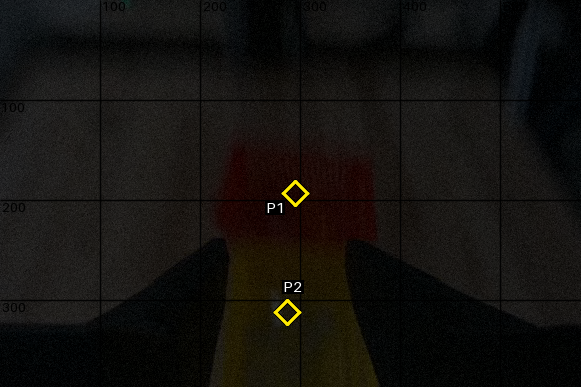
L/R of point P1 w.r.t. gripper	Right
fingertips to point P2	9.4 inches
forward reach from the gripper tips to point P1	11.1 inches
